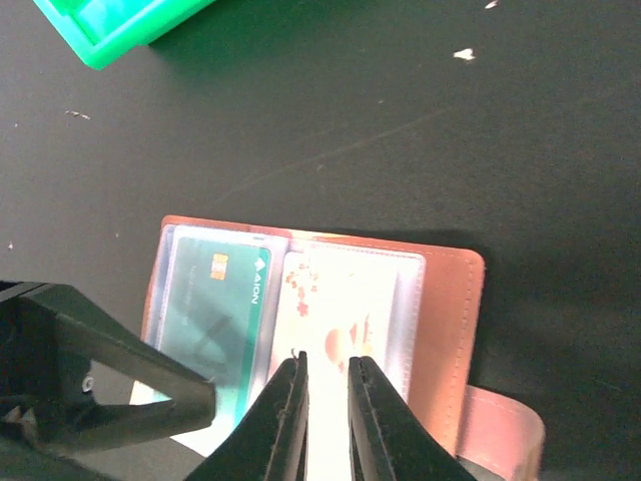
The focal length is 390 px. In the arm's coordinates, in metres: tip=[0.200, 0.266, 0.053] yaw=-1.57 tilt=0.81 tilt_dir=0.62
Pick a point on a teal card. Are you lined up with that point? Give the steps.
Teal card: pixel (214, 305)
Where the gripper would land if lowered vertically: (389, 361)
Gap right in the image ≈ -0.078 m
Gap up in the image ≈ 0.019 m
Image right, in the arm's axes = (cos(yaw), sin(yaw)) = (cos(-1.57), sin(-1.57)) = (0.001, -1.000)
Image up, in the arm's axes = (-sin(yaw), cos(yaw)) = (1.000, 0.001)
Move = gap right × image right + gap up × image up = -0.078 × (0.001, -1.000) + 0.019 × (1.000, 0.001) = (0.019, 0.078) m
Goal = tip + move = (0.200, 0.266) + (0.019, 0.078) = (0.219, 0.344) m
Distance to move = √(0.019² + 0.078²) = 0.080 m
Lined up (within 0.02 m)? 0.080 ≥ 0.02, so no
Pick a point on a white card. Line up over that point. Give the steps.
White card: pixel (345, 291)
Where the gripper would land if lowered vertically: (389, 361)
Gap right in the image ≈ -0.015 m
Gap up in the image ≈ 0.023 m
Image right, in the arm's axes = (cos(yaw), sin(yaw)) = (cos(-1.57), sin(-1.57)) = (0.001, -1.000)
Image up, in the arm's axes = (-sin(yaw), cos(yaw)) = (1.000, 0.001)
Move = gap right × image right + gap up × image up = -0.015 × (0.001, -1.000) + 0.023 × (1.000, 0.001) = (0.023, 0.015) m
Goal = tip + move = (0.200, 0.266) + (0.023, 0.015) = (0.223, 0.281) m
Distance to move = √(0.023² + 0.015²) = 0.027 m
Lined up before the move (within 0.02 m)? 0.027 ≥ 0.02, so no
